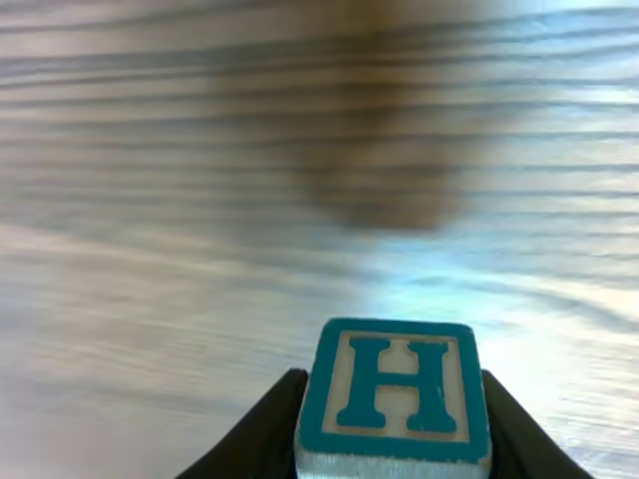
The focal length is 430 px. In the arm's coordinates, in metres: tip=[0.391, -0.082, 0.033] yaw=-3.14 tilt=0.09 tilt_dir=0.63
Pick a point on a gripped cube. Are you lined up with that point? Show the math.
Gripped cube: pixel (393, 423)
Going straight down, the gripper lands at: (384, 289)
Offset right in the image ≈ 0.004 m
Offset up in the image ≈ 0.016 m, ignoring height (the point only appears below the landing spot because of the viewpoint)
Image right, in the arm's axes = (cos(yaw), sin(yaw)) = (cos(-3.14), sin(-3.14)) = (-1.000, -0.002)
Image up, in the arm's axes = (-sin(yaw), cos(yaw)) = (0.002, -1.000)
Move = offset right × image right + offset up × image up = 0.004 × (-1.000, -0.002) + 0.016 × (0.002, -1.000) = (-0.004, -0.016) m
Goal = tip + move = (0.391, -0.082) + (-0.004, -0.016) = (0.387, -0.098) m
Distance to move = √((-0.004)² + (-0.016)²) = 0.016 m
Lined up (within 0.02 m)? 0.016 < 0.02, so yes
